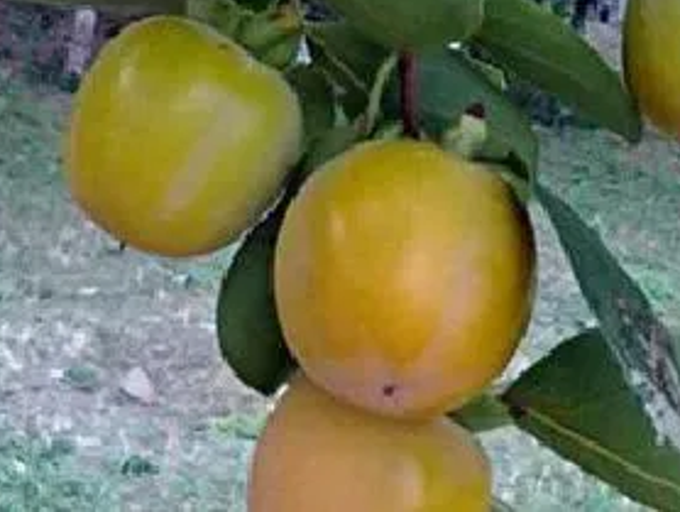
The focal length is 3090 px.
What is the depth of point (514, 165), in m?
0.75
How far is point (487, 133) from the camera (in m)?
0.75
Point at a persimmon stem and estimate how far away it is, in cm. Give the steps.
Pixel: (409, 94)
Edges: (404, 52), (412, 135)
Span in the image = √((412 − 404)² + (135 − 52)²) = 83 px
Real span ≈ 2.0 cm
Distance = focal length × real span / span in the image = 3090 × 2.0 / 83 = 74.5 cm
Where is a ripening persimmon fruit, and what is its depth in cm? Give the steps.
Pixel: (404, 278)
Edges: (404, 417), (407, 140)
Span in the image = √((407 − 404)² + (417 − 140)²) = 277 px
Real span ≈ 6.3 cm
Distance = focal length × real span / span in the image = 3090 × 6.3 / 277 = 70.3 cm
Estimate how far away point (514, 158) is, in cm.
75.5
